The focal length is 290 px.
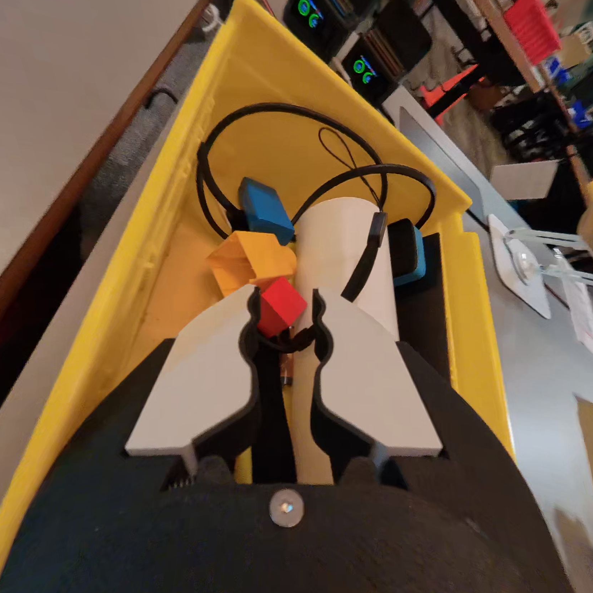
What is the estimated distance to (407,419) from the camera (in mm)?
68

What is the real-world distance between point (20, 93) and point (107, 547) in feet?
0.754

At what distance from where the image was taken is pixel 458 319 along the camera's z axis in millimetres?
211

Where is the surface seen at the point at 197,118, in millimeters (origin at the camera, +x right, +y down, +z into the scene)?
(-40, -70, 118)

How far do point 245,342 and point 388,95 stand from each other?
0.439 metres

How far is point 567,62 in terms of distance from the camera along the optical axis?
11.219 ft

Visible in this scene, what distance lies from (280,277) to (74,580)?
15.4 cm

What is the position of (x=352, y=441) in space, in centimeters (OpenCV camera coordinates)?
(1.3, 3.4, 6.6)

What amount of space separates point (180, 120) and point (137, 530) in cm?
11.6

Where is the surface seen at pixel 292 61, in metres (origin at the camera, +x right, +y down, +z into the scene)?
(-0.002, -0.132, 0.170)

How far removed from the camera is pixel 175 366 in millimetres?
82

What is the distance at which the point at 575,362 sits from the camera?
0.645m

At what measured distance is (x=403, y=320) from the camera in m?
0.241

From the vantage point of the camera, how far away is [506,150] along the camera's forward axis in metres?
4.174

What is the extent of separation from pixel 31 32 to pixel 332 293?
0.241 meters

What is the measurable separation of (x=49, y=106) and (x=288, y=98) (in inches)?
5.47

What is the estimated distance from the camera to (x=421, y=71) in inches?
118.66

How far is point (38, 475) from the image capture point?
0.193 feet
